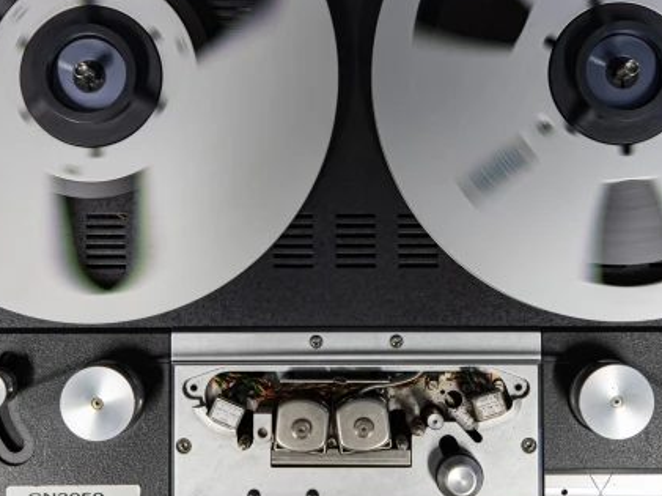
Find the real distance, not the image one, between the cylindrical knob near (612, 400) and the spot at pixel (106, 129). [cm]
Looks like 31.0cm.
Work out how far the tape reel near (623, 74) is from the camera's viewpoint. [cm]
Around 56.8cm.
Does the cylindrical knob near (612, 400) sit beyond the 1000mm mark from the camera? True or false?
false
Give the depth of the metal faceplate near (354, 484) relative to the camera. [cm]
61.3cm or so.
